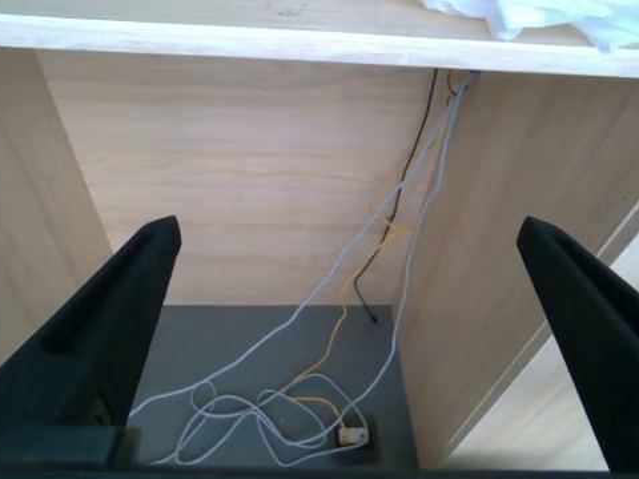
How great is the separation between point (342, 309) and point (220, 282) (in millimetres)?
344

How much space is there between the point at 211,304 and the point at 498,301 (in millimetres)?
815

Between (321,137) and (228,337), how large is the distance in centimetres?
60.3

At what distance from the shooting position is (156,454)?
1.012 meters

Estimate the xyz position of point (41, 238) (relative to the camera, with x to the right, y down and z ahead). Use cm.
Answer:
(-47.5, -0.1, 77.2)

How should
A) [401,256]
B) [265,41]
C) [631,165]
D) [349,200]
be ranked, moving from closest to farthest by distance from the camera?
[265,41] < [631,165] < [349,200] < [401,256]

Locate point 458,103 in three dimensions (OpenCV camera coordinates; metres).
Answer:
(0.251, -0.244, 0.811)

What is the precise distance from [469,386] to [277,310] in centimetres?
60.8

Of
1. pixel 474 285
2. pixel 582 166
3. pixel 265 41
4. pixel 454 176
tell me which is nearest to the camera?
pixel 265 41

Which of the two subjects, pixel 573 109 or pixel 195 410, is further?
pixel 195 410

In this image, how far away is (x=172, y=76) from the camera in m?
0.794

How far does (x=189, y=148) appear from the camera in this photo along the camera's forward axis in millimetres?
898

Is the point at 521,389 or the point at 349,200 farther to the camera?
the point at 349,200

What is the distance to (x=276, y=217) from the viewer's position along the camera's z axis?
3.397 ft

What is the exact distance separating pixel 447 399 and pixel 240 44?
31.63 inches

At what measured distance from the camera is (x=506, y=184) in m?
0.661

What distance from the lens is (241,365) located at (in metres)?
1.143

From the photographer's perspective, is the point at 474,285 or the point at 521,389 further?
the point at 474,285

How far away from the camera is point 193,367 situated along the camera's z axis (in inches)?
44.67

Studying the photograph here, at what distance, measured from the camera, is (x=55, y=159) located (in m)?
0.818

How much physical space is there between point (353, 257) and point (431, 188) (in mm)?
282

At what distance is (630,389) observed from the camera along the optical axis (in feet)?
0.278

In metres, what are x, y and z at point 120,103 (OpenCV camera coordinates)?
(-0.362, -0.248, 0.825)
